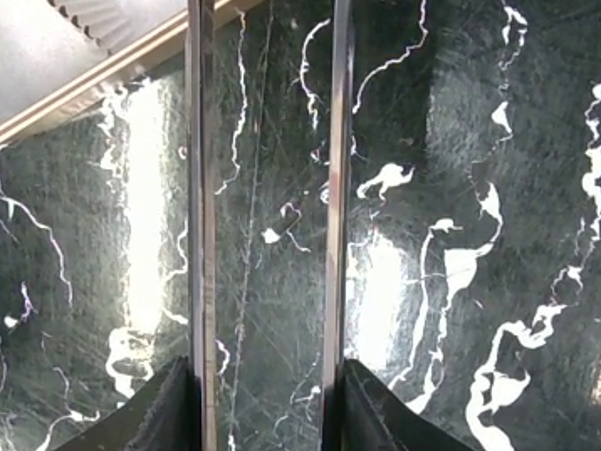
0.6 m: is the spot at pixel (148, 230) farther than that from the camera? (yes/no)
No.
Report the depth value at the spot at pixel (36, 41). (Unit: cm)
26.1 cm.
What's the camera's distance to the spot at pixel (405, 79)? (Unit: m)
0.258 m.
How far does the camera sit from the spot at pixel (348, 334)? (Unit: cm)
29.0 cm.
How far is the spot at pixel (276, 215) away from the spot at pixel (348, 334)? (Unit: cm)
6.2 cm.
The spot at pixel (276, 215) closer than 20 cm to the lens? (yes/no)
No.
